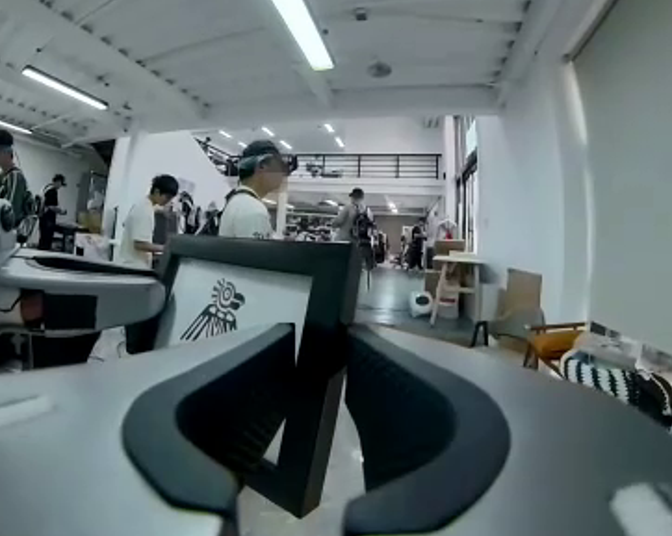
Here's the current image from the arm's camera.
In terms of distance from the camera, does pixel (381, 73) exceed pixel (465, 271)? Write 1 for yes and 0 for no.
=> 0
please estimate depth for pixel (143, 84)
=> 246 centimeters
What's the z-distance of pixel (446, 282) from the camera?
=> 310 centimeters
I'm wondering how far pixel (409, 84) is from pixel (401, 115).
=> 37 centimeters
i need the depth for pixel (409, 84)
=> 254 centimeters
